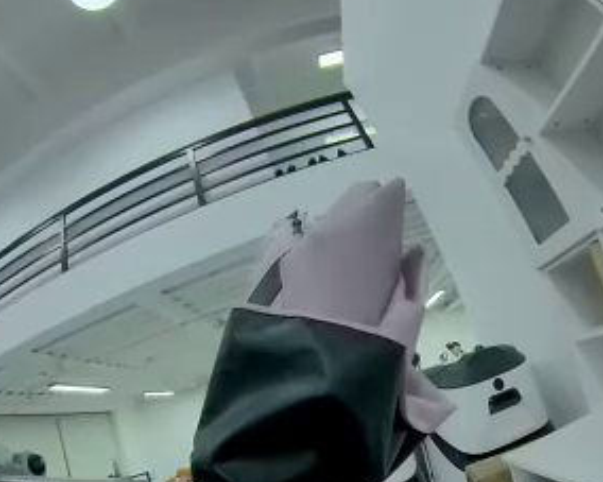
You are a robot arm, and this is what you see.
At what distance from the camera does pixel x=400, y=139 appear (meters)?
About 2.50 meters

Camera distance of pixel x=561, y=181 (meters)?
About 0.83 meters

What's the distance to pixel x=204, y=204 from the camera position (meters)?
About 2.77 meters

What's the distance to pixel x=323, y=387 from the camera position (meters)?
About 0.08 meters

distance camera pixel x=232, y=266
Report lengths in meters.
About 3.22 meters

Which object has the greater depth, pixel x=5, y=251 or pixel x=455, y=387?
Pixel x=5, y=251

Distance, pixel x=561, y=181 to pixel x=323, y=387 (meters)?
About 1.09 meters

